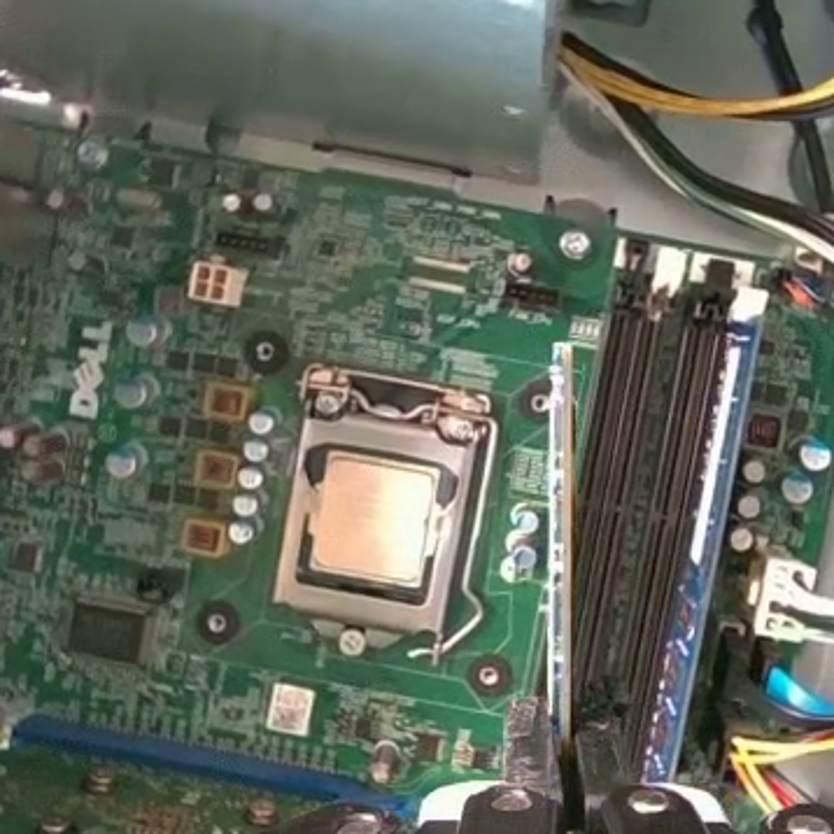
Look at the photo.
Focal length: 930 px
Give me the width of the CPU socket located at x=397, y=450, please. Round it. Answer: Looks like 0.05 meters.
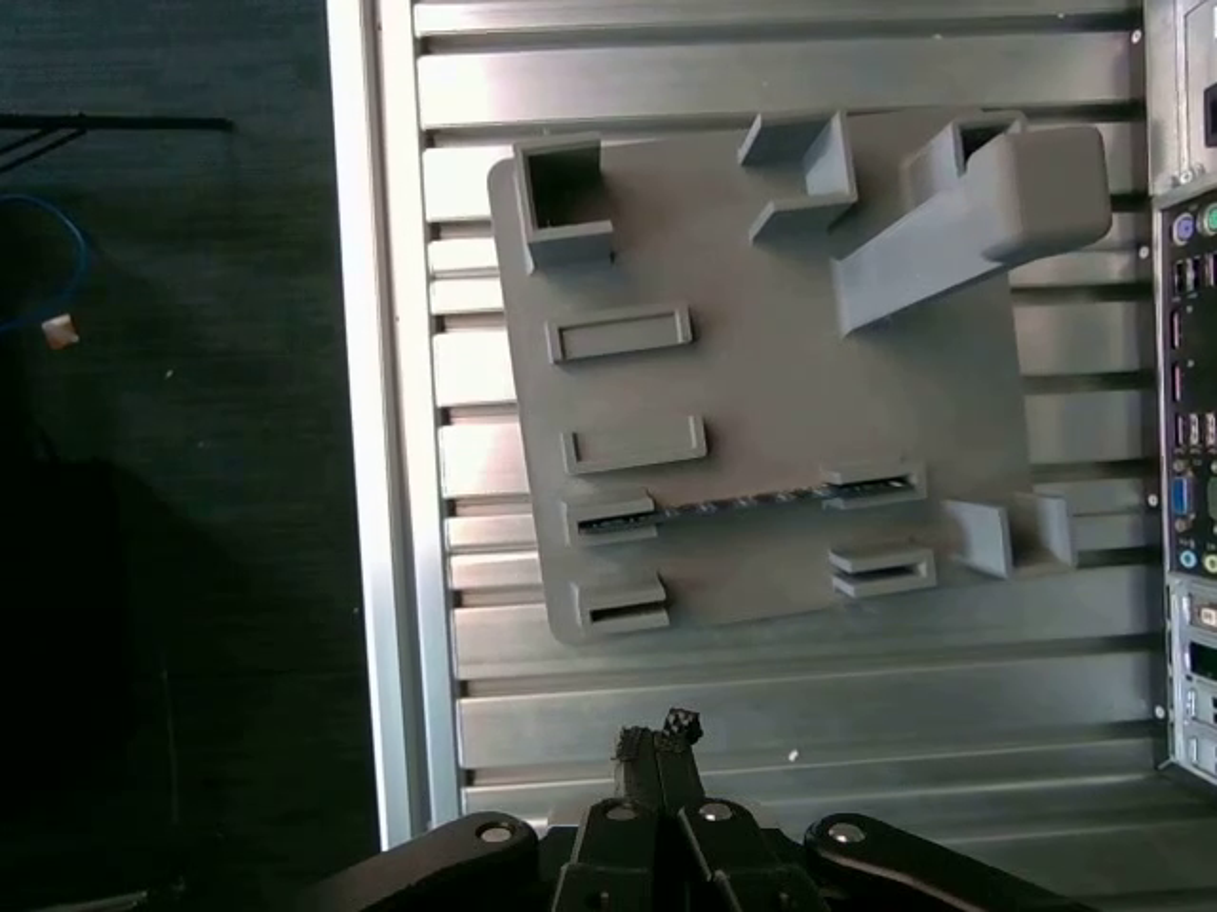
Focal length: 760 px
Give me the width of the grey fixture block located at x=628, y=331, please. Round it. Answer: Looks like 0.02 meters.
